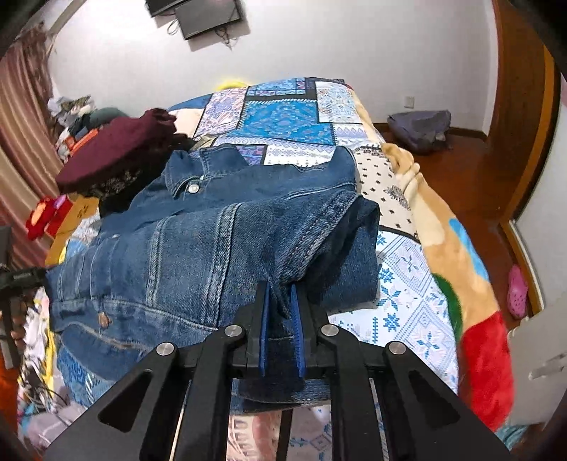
Along the viewing direction, how far away is point (174,144) in mm?
Roughly 414 millimeters from the viewpoint.
How much further from the camera does point (192,205) appear to be than point (346,244) in mm?
Around 184 millimeters deeper.
Depth to point (102,334), please. Give it in mm.
I'd say 148 millimeters.
Work out how much farther point (385,123) lies from the camera than point (313,66) does. Give it in mm.
Around 253 millimeters deeper.
Would you say point (189,125) sits under 420 millimeters away from the camera? (yes/no)
no
